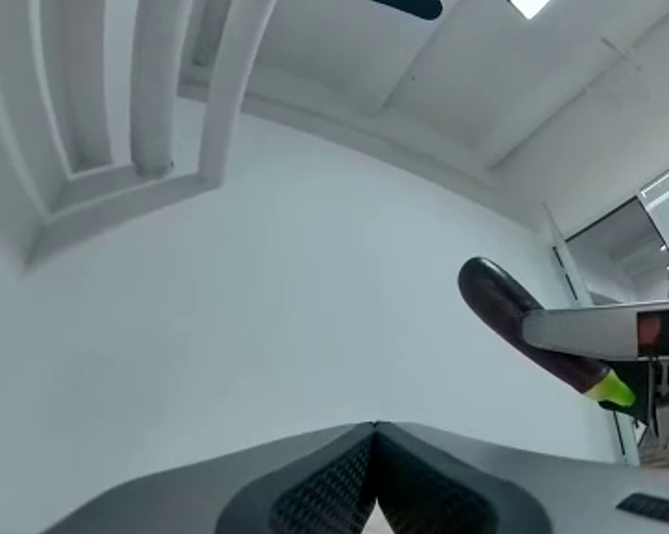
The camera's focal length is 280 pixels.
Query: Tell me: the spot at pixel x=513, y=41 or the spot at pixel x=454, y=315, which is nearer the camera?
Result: The spot at pixel x=454, y=315
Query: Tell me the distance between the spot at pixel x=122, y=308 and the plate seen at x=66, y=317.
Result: Can't see any plate
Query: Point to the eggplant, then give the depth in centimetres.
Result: x=500, y=304, 18 cm
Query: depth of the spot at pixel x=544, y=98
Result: 214 cm
